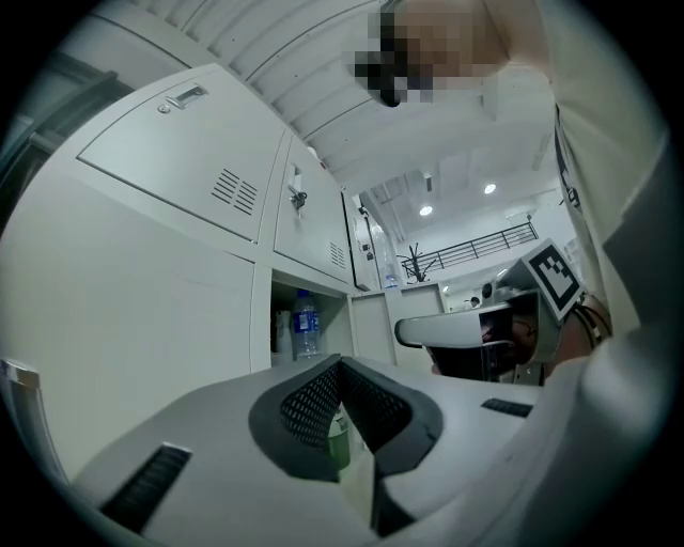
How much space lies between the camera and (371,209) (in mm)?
4629

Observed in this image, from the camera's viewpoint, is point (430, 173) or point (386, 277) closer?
point (386, 277)

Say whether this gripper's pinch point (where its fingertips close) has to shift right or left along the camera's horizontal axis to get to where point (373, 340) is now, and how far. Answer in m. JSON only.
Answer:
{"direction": "right", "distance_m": 0.072}

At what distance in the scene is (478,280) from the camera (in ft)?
15.452

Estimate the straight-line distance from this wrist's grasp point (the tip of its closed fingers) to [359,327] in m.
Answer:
0.319

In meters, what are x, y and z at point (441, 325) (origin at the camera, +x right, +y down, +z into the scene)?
(0.076, 0.039, 0.109)

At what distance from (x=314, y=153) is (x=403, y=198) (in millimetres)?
4785

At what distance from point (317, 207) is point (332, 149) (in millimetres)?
1419

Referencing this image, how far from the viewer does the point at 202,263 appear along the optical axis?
0.143 m

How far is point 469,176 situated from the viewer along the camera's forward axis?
3.517 m

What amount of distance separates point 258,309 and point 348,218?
47.9cm

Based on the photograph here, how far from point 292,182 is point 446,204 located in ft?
19.465

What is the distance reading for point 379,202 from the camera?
4.611 meters

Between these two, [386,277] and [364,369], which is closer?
[364,369]

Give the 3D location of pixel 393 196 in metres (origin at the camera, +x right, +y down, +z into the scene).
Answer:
(1.529, -2.343, 4.418)

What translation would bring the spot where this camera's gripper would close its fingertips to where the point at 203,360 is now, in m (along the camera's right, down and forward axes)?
(-0.143, 0.031, 0.007)

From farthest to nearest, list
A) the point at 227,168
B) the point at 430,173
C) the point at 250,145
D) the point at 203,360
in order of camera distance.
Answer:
the point at 430,173, the point at 250,145, the point at 227,168, the point at 203,360

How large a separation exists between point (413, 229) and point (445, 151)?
4.997 m

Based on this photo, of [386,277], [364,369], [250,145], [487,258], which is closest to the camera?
[364,369]

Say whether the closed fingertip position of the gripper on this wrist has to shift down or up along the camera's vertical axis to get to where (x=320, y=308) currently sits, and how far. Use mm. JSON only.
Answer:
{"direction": "down", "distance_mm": 51}

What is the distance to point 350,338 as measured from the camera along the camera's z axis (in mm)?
420

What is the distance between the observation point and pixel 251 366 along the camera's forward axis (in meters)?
0.161

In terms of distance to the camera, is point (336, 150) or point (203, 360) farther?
point (336, 150)

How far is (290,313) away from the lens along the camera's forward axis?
51.1 centimetres

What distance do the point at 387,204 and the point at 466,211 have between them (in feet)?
9.932

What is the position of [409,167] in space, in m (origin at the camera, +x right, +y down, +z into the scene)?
(0.663, -1.059, 1.353)

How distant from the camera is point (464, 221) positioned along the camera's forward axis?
4934mm
